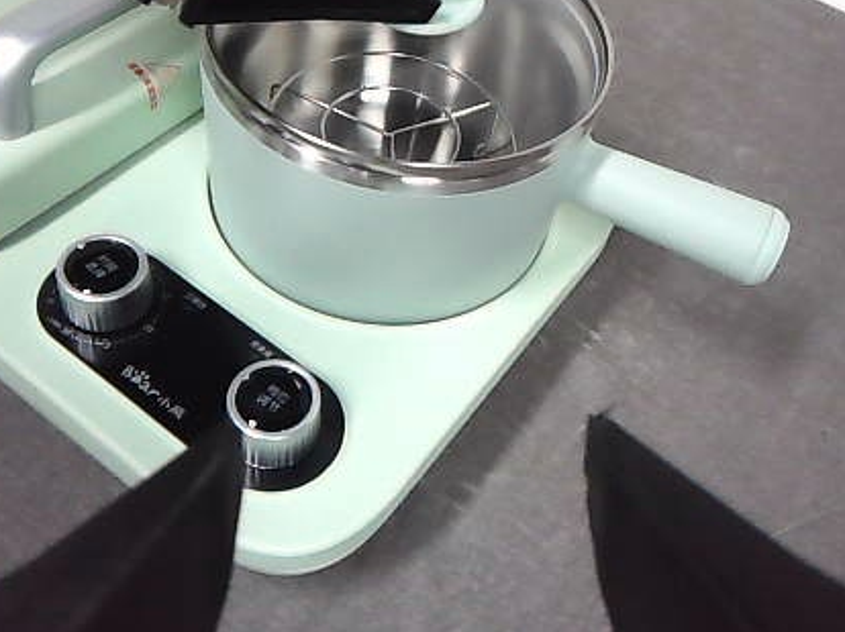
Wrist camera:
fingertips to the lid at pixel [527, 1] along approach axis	28 centimetres
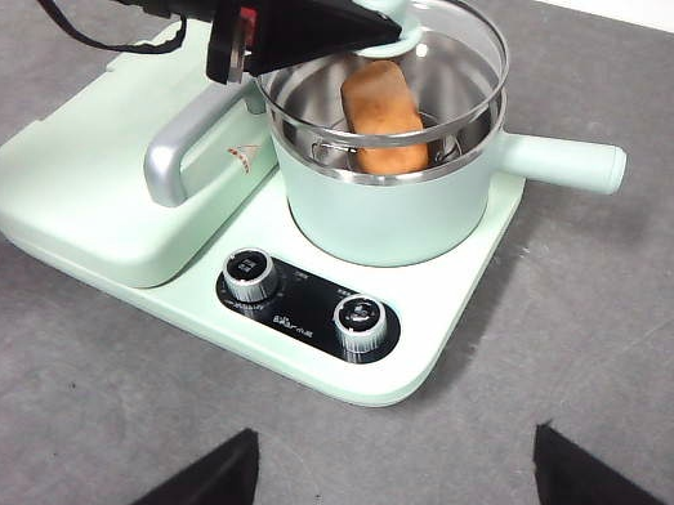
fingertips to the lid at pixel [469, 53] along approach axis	32 centimetres
